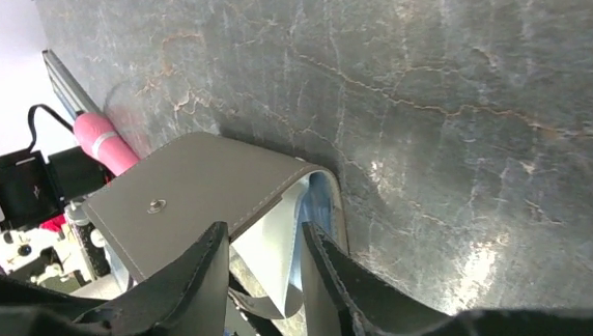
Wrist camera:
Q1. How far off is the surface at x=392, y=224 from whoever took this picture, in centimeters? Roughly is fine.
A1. About 16 centimeters.

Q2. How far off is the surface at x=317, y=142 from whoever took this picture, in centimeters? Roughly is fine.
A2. About 18 centimeters.

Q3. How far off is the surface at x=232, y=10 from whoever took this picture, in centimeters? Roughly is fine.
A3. About 20 centimeters.

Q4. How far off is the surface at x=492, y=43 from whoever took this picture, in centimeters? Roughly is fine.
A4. About 11 centimeters.

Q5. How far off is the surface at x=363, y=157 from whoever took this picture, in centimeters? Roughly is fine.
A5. About 16 centimeters.

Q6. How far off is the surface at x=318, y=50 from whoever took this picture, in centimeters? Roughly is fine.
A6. About 16 centimeters.

